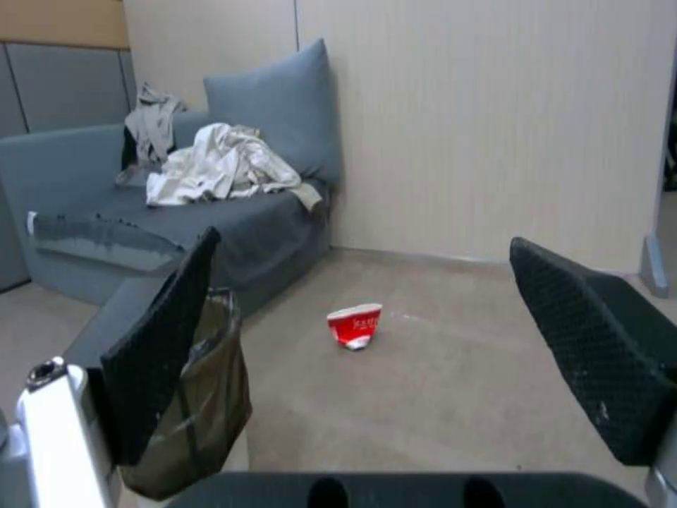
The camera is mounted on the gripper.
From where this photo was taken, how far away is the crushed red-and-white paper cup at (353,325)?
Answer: About 96.4 centimetres
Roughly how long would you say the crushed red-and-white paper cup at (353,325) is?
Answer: About 13.4 centimetres
